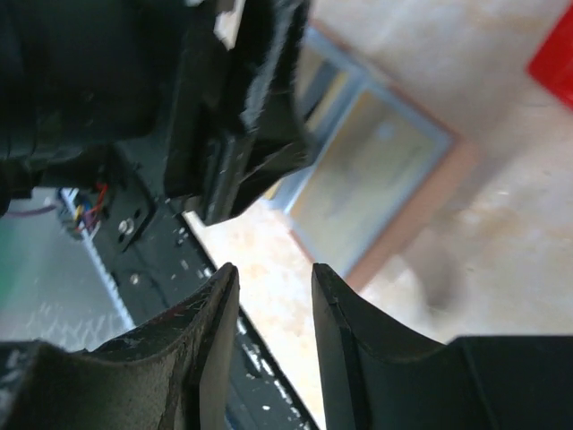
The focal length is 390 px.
spatial distance the surface at (x=272, y=140) to the surface at (x=307, y=68): 0.072 metres
line length the surface at (x=211, y=217) to the surface at (x=233, y=64): 0.061 metres
nearest to cam (the surface at (x=211, y=217)|the surface at (x=66, y=260)): the surface at (x=211, y=217)
the surface at (x=272, y=140) range from camera: 0.178 metres
the surface at (x=307, y=68) camera range: 0.226 metres
